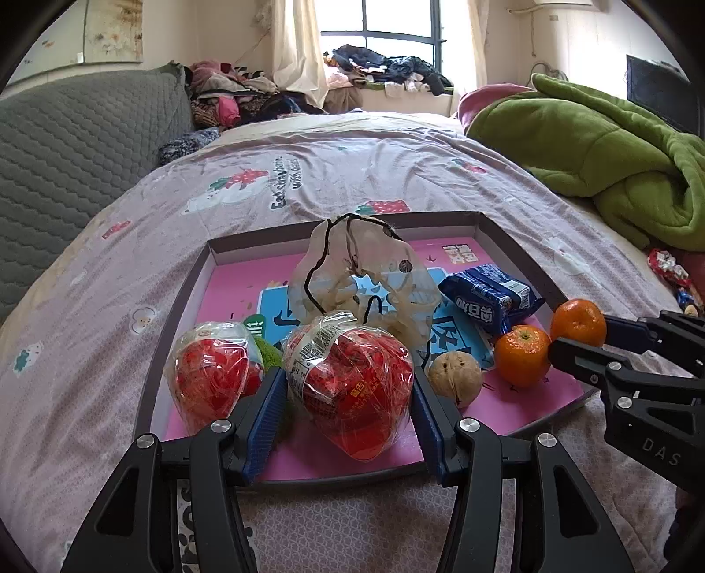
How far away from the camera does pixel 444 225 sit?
0.272 m

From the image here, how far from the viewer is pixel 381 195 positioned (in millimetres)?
365

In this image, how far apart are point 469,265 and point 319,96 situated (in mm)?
2266

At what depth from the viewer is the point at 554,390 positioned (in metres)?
0.139

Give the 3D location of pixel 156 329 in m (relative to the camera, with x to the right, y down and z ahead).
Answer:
(-0.171, 0.024, 0.198)

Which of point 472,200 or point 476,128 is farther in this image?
point 476,128

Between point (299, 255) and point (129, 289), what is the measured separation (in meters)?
0.206

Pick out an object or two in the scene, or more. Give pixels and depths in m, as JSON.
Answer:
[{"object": "tray", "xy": [506, 238], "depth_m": 0.232}, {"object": "bed", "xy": [308, 176], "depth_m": 0.422}, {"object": "wrapped red packet", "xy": [348, 379], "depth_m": 0.097}]

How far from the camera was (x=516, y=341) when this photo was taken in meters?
0.140

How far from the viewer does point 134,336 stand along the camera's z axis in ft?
0.624

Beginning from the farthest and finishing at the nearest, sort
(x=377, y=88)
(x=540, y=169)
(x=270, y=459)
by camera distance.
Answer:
(x=377, y=88)
(x=540, y=169)
(x=270, y=459)

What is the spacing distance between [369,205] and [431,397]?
302 mm

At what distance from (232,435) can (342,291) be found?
0.318ft

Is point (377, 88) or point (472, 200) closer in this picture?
point (472, 200)

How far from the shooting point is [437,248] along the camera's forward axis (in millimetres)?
262

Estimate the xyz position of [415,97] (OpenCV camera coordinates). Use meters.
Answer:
(0.658, -2.016, 2.056)

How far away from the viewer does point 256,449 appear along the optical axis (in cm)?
7.3

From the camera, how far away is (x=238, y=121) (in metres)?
1.287
